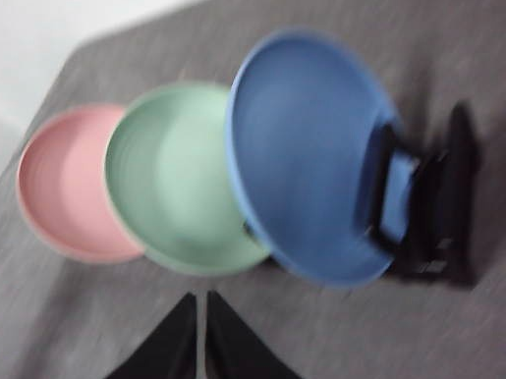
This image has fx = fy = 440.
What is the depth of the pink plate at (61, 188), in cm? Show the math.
Real span ≈ 18.5 cm
Edges: (65, 112), (84, 260)
Span in the image = sqrt((84 - 65)^2 + (260 - 112)^2) = 149 px
Depth = focal length * real span / span in the image = 440 * 18.5 / 149 = 54.6 cm
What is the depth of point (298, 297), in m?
0.41
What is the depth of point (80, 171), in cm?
55.6
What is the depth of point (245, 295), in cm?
44.1
